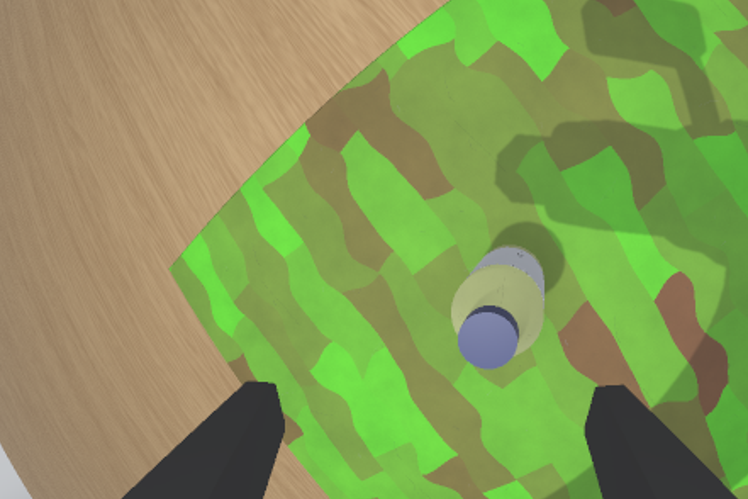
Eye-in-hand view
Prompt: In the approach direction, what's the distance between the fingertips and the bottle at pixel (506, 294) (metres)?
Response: Estimated 0.135 m.

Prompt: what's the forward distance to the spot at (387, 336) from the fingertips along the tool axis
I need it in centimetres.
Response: About 26.1 cm along the axis.

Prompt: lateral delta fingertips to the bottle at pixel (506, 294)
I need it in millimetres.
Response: 38 mm right, approximately.

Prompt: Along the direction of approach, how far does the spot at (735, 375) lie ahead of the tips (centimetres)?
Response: 18.5 cm ahead.

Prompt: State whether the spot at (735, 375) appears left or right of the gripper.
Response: Pretty sure it's right.

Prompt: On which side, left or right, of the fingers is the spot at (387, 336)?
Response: Left, no doubt.

